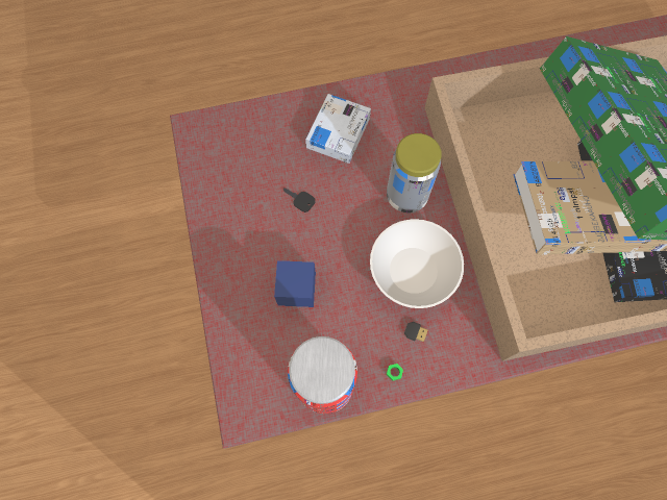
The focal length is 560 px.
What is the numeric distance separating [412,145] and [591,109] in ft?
0.727

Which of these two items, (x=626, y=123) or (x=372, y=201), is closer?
(x=626, y=123)

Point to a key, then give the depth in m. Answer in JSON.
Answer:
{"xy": [301, 200], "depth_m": 0.812}

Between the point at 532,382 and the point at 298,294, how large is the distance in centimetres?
84.1

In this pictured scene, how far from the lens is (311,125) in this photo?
85.8 centimetres

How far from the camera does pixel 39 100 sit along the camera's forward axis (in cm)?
160.1

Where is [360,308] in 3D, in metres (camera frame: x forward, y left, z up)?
(0.761, -0.036, -0.081)

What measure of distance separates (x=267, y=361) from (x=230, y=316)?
81 millimetres

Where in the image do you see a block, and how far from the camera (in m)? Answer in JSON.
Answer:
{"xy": [295, 283], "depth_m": 0.722}

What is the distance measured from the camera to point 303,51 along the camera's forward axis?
165.2 cm

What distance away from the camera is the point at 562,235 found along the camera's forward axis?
27.12 inches

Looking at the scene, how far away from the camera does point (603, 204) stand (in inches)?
28.32

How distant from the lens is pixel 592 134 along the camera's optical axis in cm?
68.0

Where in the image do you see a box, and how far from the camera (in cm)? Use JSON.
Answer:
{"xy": [338, 128], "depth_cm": 82.4}

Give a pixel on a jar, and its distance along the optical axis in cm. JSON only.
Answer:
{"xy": [413, 172], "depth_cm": 69.1}

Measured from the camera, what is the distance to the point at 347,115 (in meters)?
0.831

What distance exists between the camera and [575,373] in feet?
4.375

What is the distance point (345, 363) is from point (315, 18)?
4.527 ft

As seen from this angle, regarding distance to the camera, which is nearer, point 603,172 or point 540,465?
point 603,172

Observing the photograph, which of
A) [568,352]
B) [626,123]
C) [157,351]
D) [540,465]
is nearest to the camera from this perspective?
[626,123]

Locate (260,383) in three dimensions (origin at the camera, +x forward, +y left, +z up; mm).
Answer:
(728, 96, -175)
